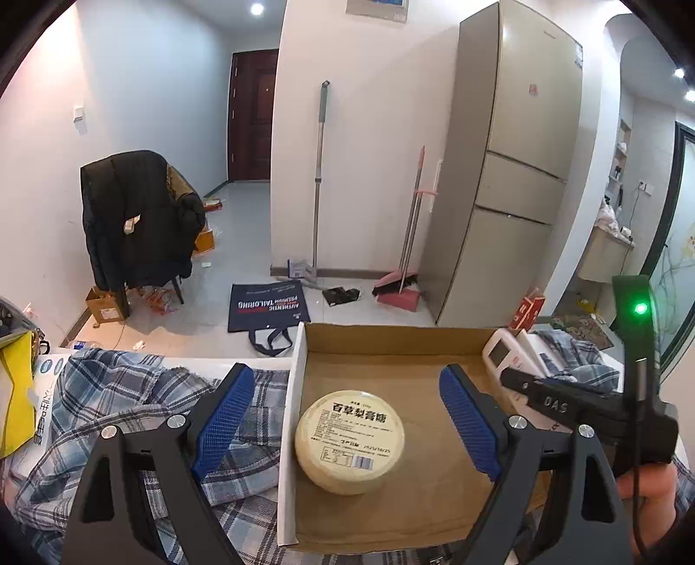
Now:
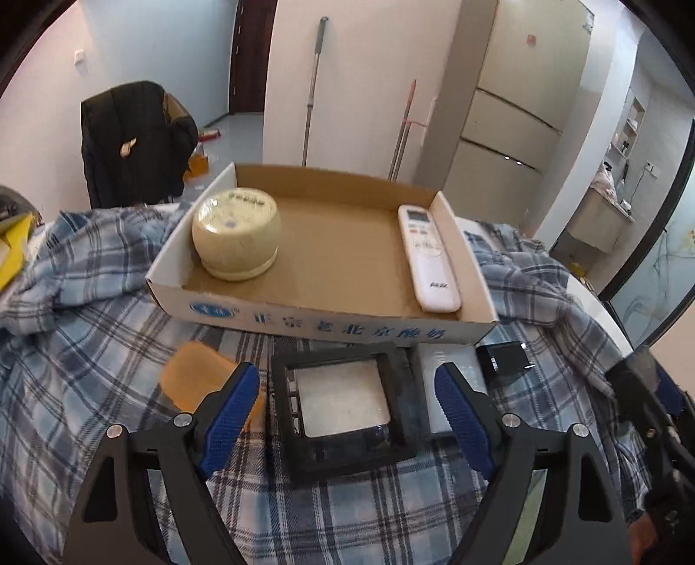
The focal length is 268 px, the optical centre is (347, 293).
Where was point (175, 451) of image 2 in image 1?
on the gripper
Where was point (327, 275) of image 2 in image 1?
[443, 463]
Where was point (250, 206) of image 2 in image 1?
[371, 426]
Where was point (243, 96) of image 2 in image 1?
[241, 163]
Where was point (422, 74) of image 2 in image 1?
[427, 137]
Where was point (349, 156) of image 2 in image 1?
[360, 230]
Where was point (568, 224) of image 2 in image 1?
[576, 268]
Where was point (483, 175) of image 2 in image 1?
[498, 240]
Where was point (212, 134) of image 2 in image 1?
[213, 205]
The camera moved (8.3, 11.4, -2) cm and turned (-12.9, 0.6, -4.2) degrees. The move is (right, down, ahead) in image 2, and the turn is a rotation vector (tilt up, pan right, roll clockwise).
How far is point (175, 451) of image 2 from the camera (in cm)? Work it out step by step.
Match in image 1: it moves with the camera, so can't triangulate
Depth by eye: about 5.6 cm
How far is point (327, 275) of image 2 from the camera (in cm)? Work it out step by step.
Match in image 1: (443, 463)
Lens distortion: too large to triangulate
Depth by eye: about 22.0 cm
